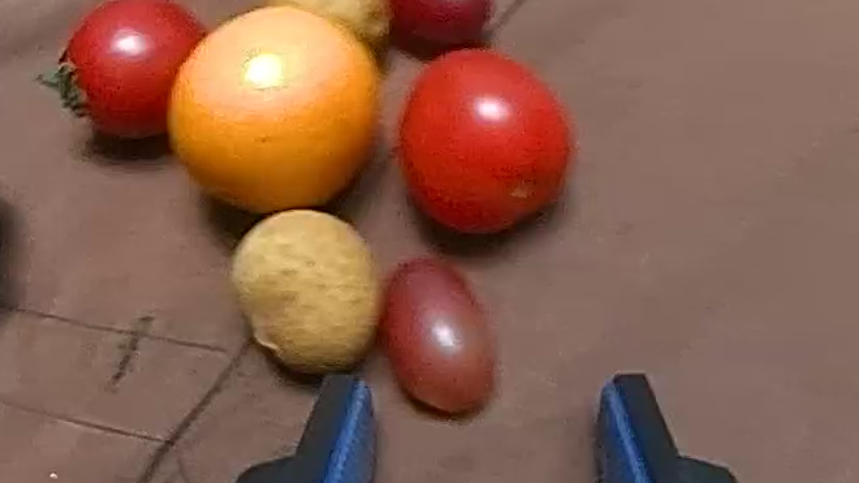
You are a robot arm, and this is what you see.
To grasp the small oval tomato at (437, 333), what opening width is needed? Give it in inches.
0.7

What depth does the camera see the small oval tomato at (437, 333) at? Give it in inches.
5.0

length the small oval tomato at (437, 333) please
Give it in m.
0.027

